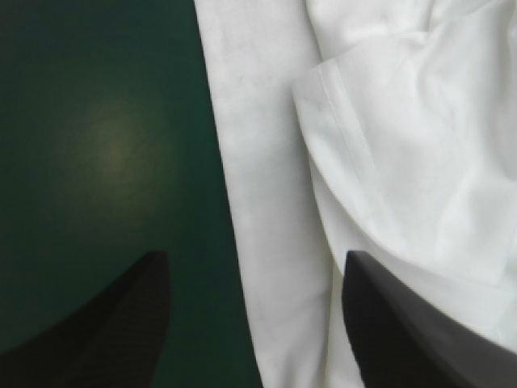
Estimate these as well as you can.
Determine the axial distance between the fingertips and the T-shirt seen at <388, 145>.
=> 4.9 cm
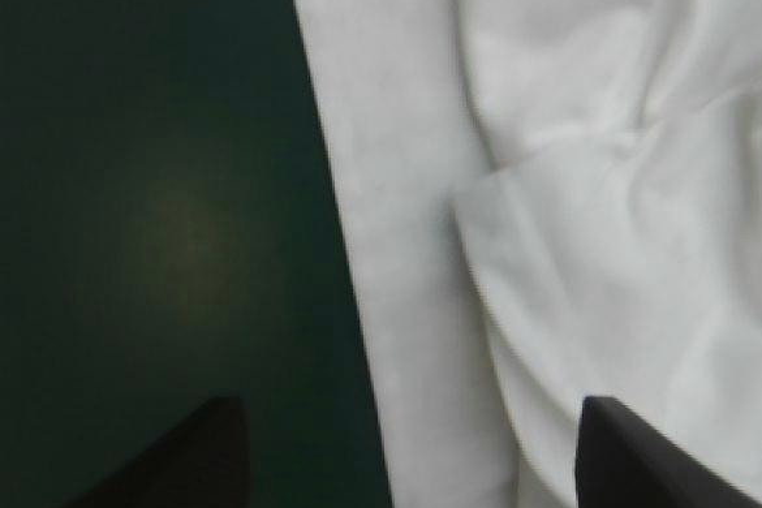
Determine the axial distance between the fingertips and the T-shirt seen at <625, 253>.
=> 6.9 cm
